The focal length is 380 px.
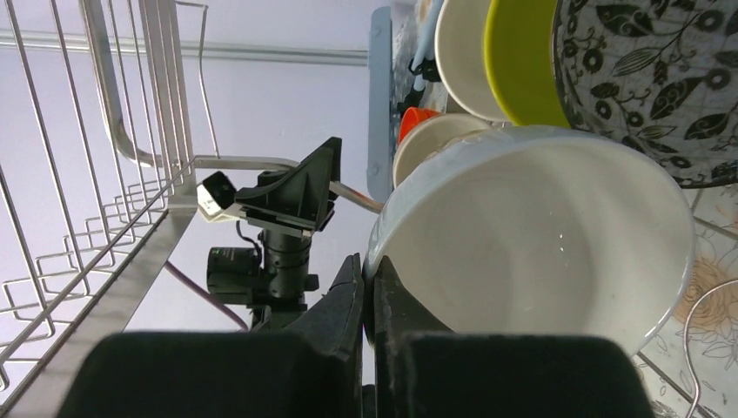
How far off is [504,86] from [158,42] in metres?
0.32

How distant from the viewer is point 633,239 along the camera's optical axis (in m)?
0.15

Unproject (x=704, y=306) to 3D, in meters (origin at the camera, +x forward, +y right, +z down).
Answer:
(0.220, 0.197, 0.055)

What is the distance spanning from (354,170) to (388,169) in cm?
32.8

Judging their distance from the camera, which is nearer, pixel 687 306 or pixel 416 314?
pixel 416 314

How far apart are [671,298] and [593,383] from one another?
14.6cm

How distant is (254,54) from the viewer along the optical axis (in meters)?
0.91

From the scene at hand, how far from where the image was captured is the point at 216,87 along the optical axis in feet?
2.98

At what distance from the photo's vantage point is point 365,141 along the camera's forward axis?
3.193 feet

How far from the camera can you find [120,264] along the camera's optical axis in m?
0.26

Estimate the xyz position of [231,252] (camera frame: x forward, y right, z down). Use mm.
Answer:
(444, -167, 46)

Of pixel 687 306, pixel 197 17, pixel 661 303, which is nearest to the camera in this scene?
pixel 661 303

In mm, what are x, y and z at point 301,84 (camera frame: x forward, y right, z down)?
(946, -179, -326)

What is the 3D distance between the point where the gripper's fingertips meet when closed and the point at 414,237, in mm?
24

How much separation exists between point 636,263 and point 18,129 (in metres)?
1.15

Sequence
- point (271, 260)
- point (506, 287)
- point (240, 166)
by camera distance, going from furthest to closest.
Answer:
point (271, 260) → point (240, 166) → point (506, 287)

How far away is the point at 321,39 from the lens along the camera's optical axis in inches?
35.28

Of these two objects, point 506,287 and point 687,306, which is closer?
point 506,287

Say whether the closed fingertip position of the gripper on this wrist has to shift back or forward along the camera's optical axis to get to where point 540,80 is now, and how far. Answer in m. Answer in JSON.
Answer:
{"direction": "forward", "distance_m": 0.048}

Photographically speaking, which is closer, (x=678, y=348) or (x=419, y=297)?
(x=419, y=297)

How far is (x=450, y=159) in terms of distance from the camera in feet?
0.41

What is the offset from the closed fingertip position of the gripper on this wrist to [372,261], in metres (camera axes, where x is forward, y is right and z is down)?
(-0.031, 0.001, -0.003)

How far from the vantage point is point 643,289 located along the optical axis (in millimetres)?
149

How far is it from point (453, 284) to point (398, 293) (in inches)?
3.35

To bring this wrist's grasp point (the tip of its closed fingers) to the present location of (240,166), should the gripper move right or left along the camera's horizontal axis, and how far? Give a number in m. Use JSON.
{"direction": "left", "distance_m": 0.138}

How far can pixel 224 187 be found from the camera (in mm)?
407

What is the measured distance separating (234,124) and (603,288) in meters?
0.91
